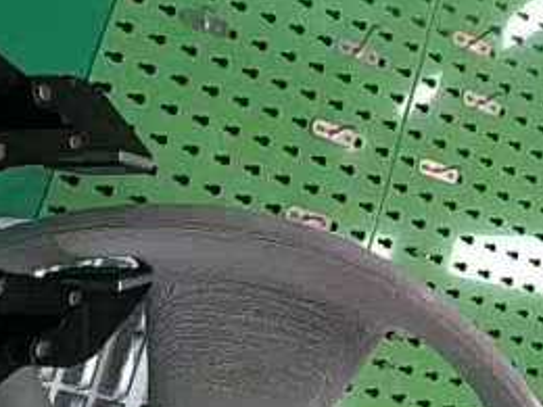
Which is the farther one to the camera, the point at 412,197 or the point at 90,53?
the point at 412,197

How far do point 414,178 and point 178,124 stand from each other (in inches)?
15.50

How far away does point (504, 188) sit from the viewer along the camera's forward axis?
768 millimetres

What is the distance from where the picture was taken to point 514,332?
2.466 feet

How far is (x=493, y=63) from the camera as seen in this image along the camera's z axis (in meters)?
0.781

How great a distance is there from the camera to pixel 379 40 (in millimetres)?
761

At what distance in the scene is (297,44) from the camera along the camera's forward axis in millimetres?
745

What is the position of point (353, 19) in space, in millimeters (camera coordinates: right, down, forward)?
(141, -311, 758)

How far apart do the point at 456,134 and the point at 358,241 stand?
10.28 inches

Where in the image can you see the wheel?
(237, 349)

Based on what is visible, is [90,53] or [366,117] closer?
[90,53]

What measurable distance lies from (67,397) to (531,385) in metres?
0.739

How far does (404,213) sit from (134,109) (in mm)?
457

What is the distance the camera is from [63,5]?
0.580 meters

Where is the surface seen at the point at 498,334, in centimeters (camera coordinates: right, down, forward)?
(40.9, 23.8, 75.8)

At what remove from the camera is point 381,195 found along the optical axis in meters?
0.743

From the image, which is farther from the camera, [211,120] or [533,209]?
[533,209]

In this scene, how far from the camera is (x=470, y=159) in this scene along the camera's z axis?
76.5 centimetres
